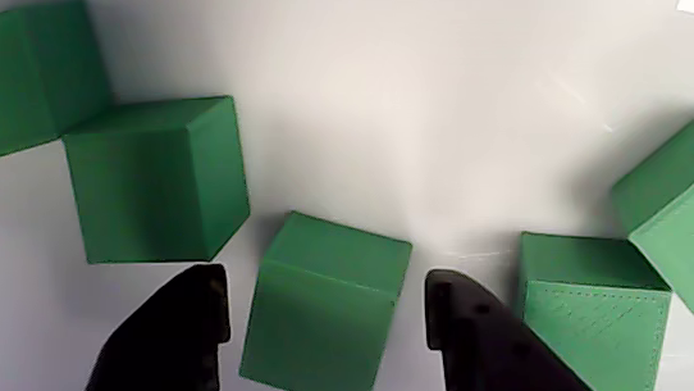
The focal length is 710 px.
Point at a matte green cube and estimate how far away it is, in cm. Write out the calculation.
Pixel: (330, 278)
Edge pixels: (255, 290), (388, 328)
Apparent size = sqrt((388 - 255)^2 + (328 - 290)^2) = 138 px
Real size ≈ 2.1 cm
Distance from the camera = focal length * real size / apparent size = 710 * 2.1 / 138 = 10.8 cm
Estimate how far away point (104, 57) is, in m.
0.12
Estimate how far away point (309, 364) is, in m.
0.10
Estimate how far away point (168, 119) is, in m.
0.10
